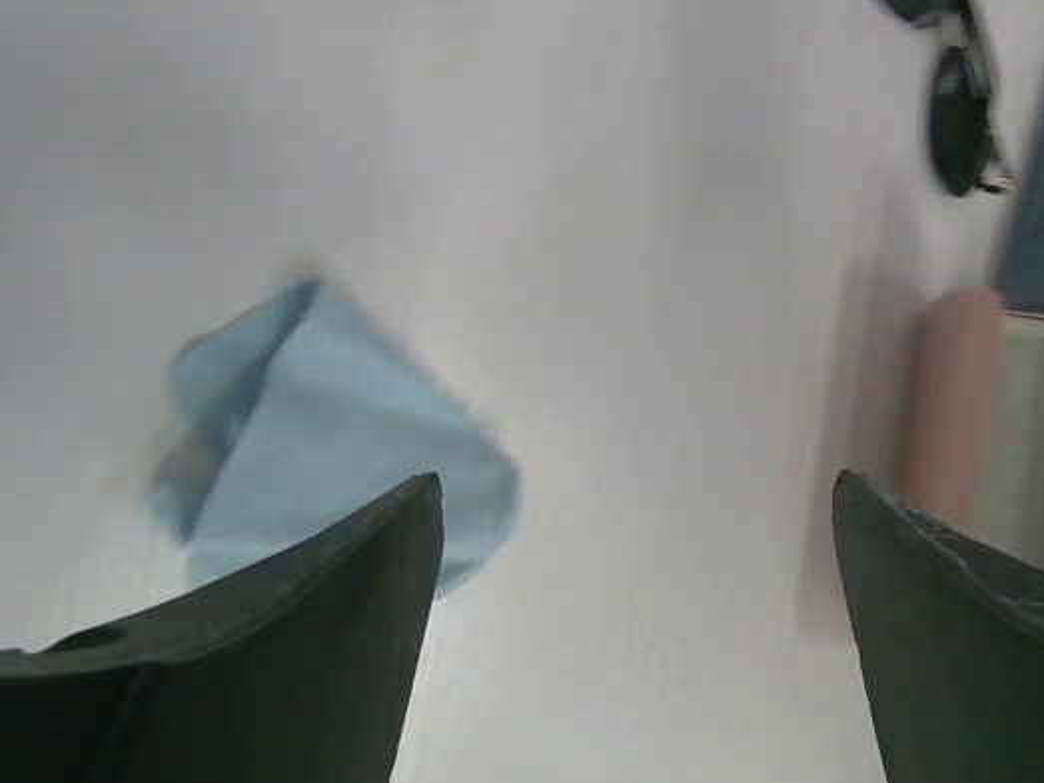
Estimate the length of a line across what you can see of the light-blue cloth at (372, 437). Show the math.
Real size: about 7.3 cm
Edges: (198, 433), (491, 440)
Size in pixels = sqrt((491 - 198)^2 + (440 - 433)^2) = 293 px
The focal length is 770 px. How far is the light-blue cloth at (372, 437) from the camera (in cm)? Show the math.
Depth = focal length * real size / size in pixels = 770 * 7.3 / 293 = 19.2 cm
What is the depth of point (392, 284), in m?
0.20
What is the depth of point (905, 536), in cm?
11.0
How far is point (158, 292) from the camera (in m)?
0.17
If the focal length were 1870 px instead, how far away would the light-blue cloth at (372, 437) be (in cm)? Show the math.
Depth = focal length * real size / size in pixels = 1870 * 7.3 / 293 = 46.6 cm
